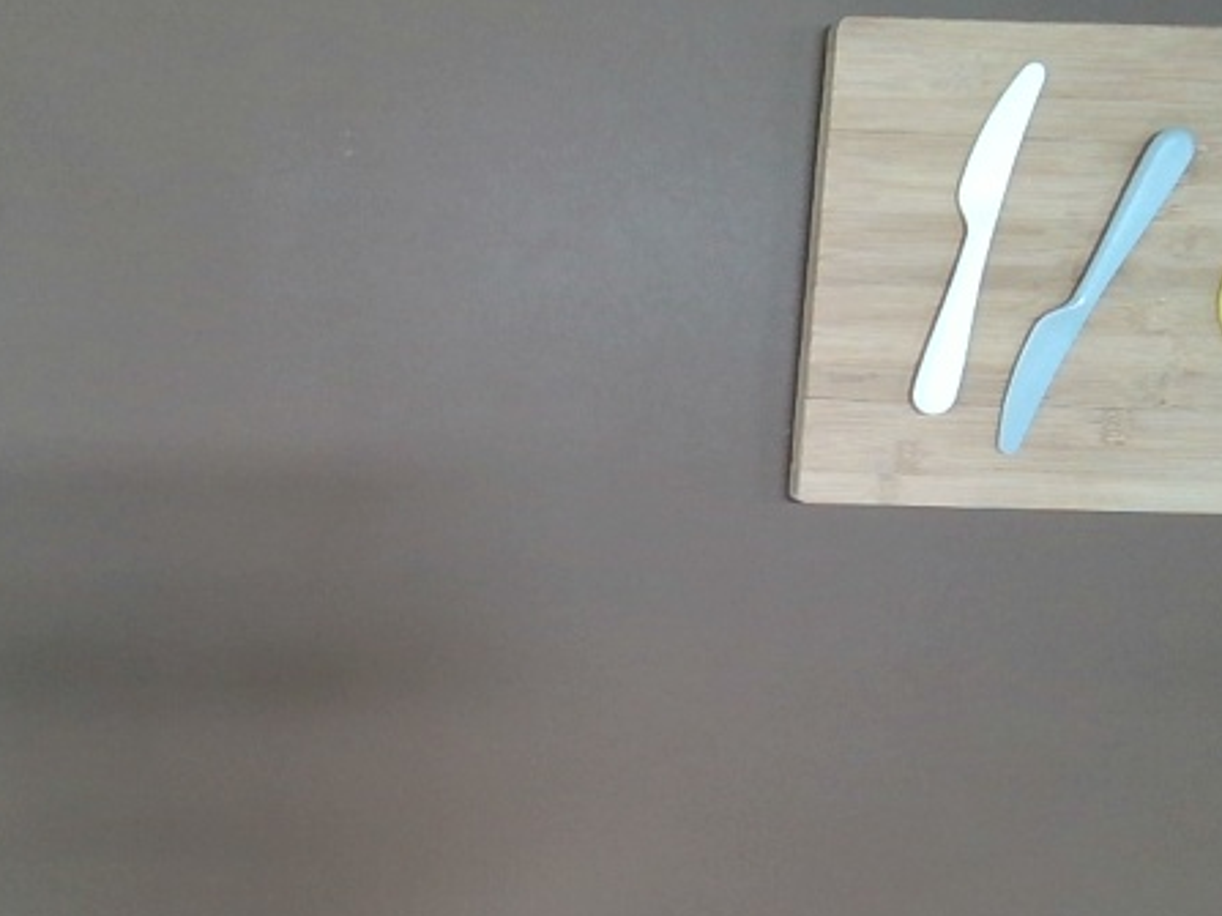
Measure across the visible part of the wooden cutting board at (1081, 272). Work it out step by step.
Real size: about 24.0 cm
Edges: (1076, 506), (1088, 25)
Size in pixels = sqrt((1088 - 1076)^2 + (506 - 25)^2) = 481 px
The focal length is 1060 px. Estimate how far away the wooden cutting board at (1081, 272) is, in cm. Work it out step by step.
Depth = focal length * real size / size in pixels = 1060 * 24.0 / 481 = 52.9 cm
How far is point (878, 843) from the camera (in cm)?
62.1
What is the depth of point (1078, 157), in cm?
52.8
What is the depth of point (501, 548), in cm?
58.0
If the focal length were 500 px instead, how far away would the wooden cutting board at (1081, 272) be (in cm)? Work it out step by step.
Depth = focal length * real size / size in pixels = 500 * 24.0 / 481 = 24.9 cm
